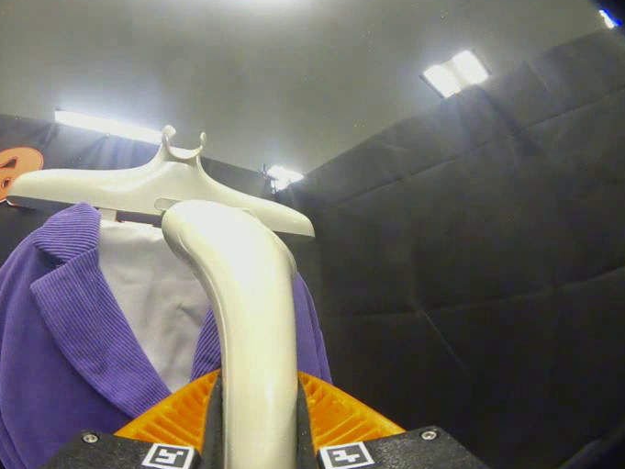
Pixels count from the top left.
Question: Is the point at column 103, row 86 more distant from the camera than 0.7 meters?
A: No
B: Yes
Answer: B

Question: Check whether the distance from the camera to the point at column 341, row 23 is below 3 meters.
A: Yes
B: No
Answer: A

Question: Can you tell me whether the point at column 78, row 106 or the point at column 87, row 76 is closer to the camera?
A: the point at column 87, row 76
B: the point at column 78, row 106
Answer: A

Question: How far does the point at column 427, row 87 lie from the point of view of this shot?
A: 2.21 meters
B: 3.13 meters
Answer: A

Question: Length of the straight line joining the point at column 103, row 86 and the point at column 330, row 274?
A: 1.31 meters
B: 2.30 meters
Answer: B

Question: is the camera less than 2 meters away from the point at column 330, row 274
A: Yes
B: No
Answer: A

